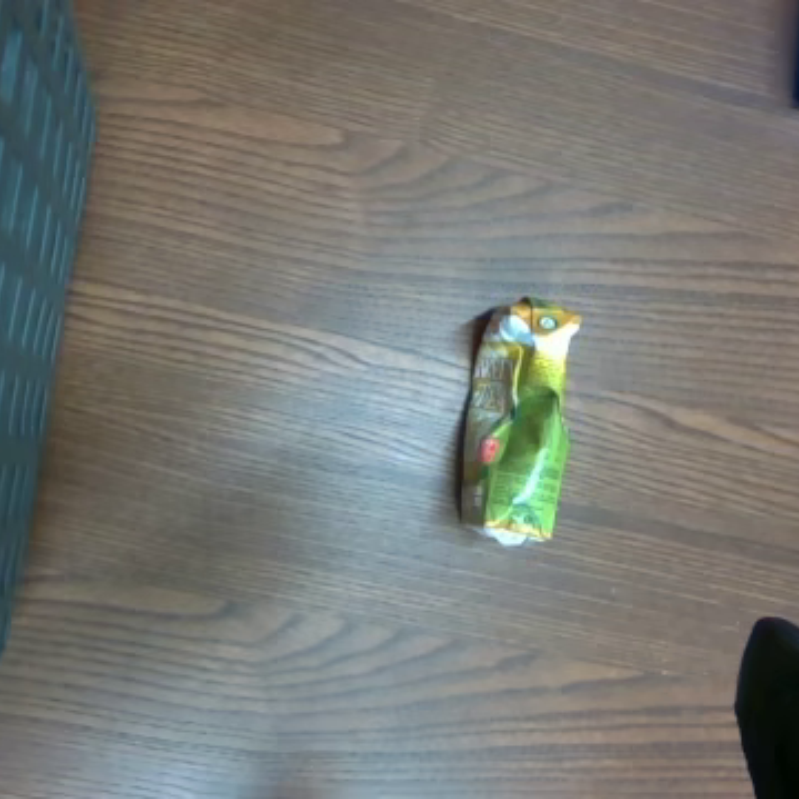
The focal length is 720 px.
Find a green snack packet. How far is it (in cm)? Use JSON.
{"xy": [513, 442], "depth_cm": 38.8}
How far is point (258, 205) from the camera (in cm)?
42.5
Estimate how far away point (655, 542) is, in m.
0.440
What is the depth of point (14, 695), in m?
0.395
